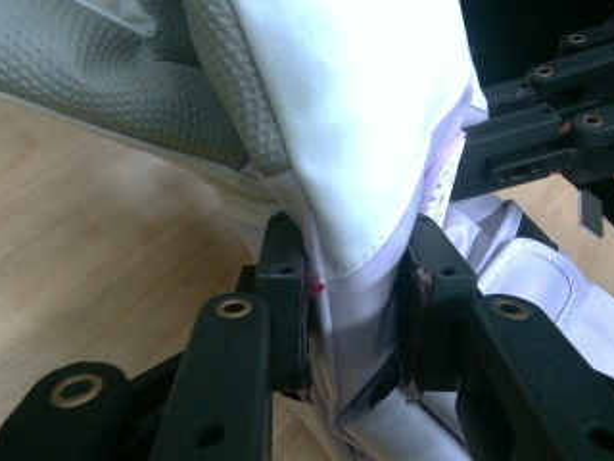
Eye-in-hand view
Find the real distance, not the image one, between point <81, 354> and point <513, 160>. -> That's roughly 16.1 centimetres.
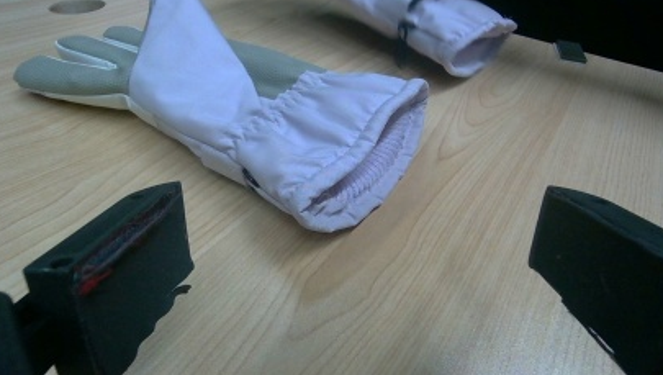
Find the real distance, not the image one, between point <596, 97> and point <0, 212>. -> That's roughly 37.8 centimetres.
